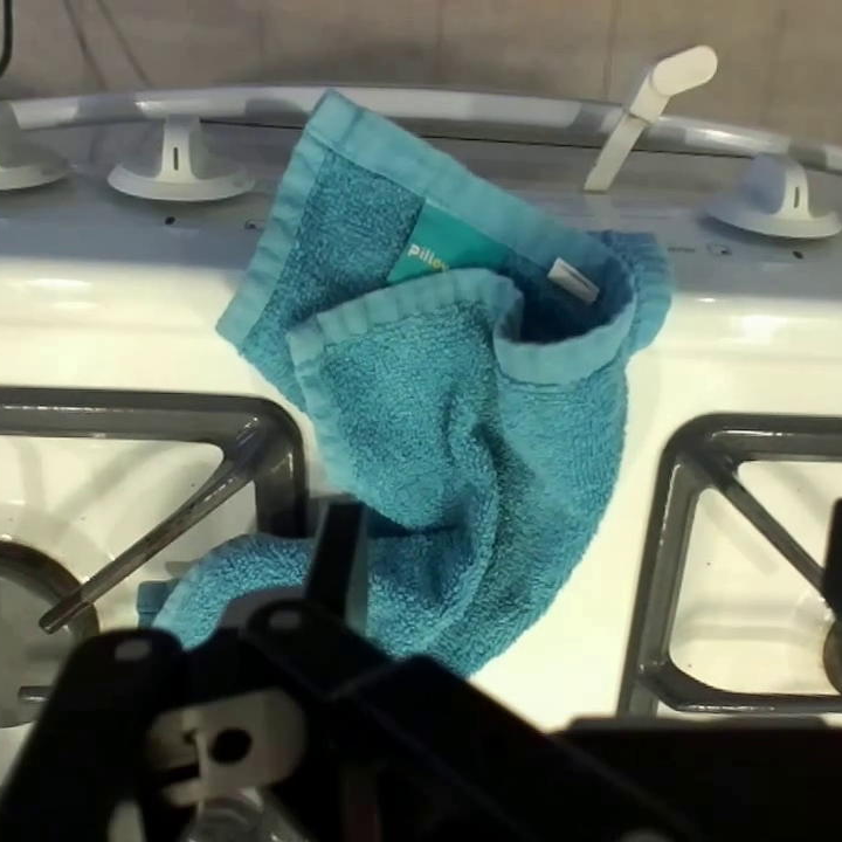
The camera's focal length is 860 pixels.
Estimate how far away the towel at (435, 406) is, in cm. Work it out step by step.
Physical span ≈ 13.7 cm
Edges: (226, 312), (611, 486)
Span in the image = √((611 - 226)² + (486 - 312)²) = 422 px
Depth = focal length · physical span / span in the image = 860 · 13.7 / 422 = 27.9 cm
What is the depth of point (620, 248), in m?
0.286
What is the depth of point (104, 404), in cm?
31.2
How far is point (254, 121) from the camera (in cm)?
42.4
